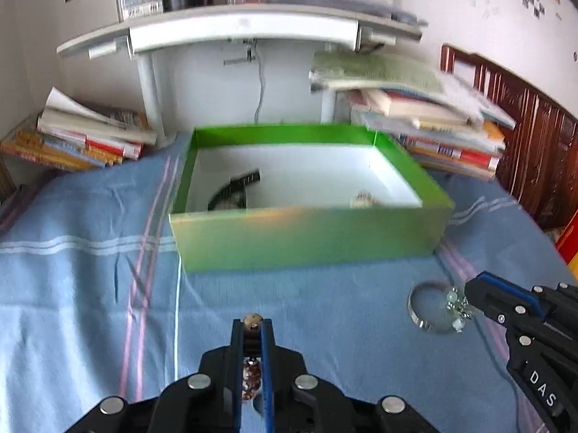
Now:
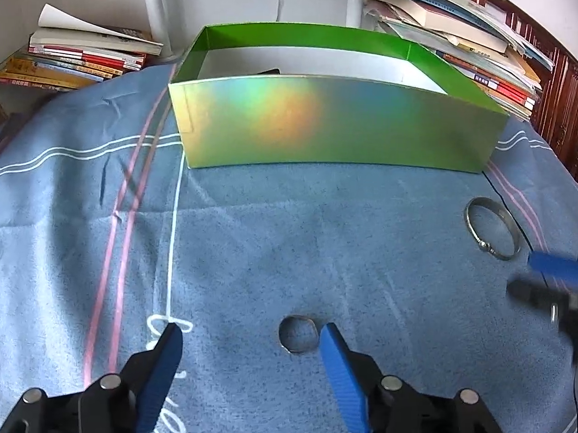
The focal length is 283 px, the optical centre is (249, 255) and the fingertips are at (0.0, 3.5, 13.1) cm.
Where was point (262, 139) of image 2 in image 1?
[243, 254]
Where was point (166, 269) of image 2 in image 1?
[173, 357]
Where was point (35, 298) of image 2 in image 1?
[68, 373]
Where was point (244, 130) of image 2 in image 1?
[228, 250]
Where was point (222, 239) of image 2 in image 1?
[212, 334]
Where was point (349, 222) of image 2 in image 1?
[308, 319]
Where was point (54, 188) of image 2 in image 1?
[73, 279]
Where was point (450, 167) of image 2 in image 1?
[403, 255]
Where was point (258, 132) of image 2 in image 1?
[239, 251]
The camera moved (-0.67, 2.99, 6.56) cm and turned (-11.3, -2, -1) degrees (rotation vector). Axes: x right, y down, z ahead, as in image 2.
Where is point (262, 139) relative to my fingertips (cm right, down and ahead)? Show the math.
Match in image 1: (243, 254)
Lens distortion: too large to triangulate
Estimated depth: about 18.4 cm
Right of the camera: about 0.9 cm
Down from the camera: about -8.1 cm
From the fingertips = (right, down, depth) - fingertips = (0.9, -8.1, 18.4) - (0.0, 3.5, 13.1) = (0.9, -11.6, 5.3) cm
Between the fingers? no
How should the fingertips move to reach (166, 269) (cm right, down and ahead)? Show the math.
Match in image 1: (173, 357)
Lens distortion: too large to triangulate
Estimated depth: about 16.0 cm
Right of the camera = (x - centre x) * depth / focal length = (166 - 249) * 16.0 / 283 = -4.7 cm
Down from the camera = (y - centre y) * depth / focal length = (269 - 255) * 16.0 / 283 = 0.8 cm
From the fingertips = (right, down, depth) - fingertips = (-4.7, 0.8, 16.0) - (0.0, 3.5, 13.1) = (-4.7, -2.7, 2.9) cm
Between the fingers? no
